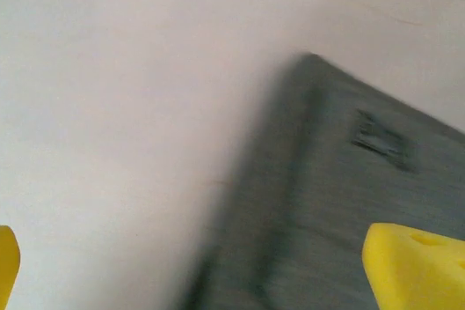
Could you estimate how far the blurred bag seen at (342, 211) is from the camera? Answer in a sentence. Answer: The camera is separated from the blurred bag seen at (342, 211) by 24.5 centimeters.
